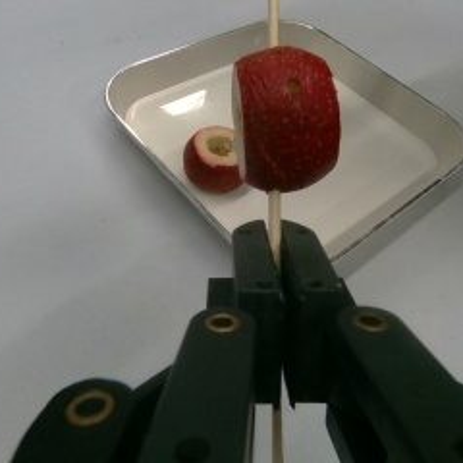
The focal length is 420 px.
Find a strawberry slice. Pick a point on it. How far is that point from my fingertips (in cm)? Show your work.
Where the fingertips would meet: at (261, 259), depth ≈ 11.4 cm
Strawberry slice: at (284, 91), depth ≈ 7.5 cm
Ahead = object depth - fingertip depth = 7.5 - 11.4 = -3.9 cm
Right of the fingertips ≈ 0.1 cm
Down from the fingertips ≈ -3.3 cm
Total distance = √(ahead² + right² + down²) = √((-3.9)² + 0.1² + (-3.3)²) = 5.1 cm
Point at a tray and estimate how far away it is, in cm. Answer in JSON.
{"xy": [404, 147], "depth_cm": 23.3}
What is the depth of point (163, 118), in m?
0.226
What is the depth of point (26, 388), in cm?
14.2
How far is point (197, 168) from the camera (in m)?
0.184
